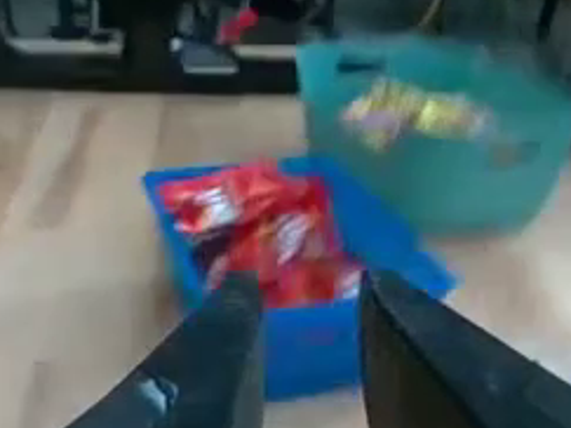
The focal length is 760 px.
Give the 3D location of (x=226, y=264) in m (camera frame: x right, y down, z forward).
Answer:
(-0.028, 0.023, 0.356)

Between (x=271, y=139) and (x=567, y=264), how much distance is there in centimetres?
26.0

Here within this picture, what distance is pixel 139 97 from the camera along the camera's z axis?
0.718m

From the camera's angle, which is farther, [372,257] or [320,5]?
[320,5]

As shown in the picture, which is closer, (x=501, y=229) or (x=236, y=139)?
(x=501, y=229)

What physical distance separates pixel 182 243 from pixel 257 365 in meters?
0.277

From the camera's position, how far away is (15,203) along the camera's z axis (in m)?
0.503

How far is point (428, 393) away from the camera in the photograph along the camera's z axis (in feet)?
0.258

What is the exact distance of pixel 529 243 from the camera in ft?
1.660

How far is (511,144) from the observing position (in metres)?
0.470

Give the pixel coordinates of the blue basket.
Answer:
[294,292]

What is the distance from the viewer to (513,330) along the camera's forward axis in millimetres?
415

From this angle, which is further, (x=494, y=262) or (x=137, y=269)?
(x=494, y=262)

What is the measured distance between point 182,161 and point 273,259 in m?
0.252

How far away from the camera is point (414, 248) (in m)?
0.369

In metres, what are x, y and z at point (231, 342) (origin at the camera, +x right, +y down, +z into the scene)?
(-0.006, 0.013, 0.081)

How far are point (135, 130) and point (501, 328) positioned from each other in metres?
0.354

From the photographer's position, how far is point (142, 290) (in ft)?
1.382
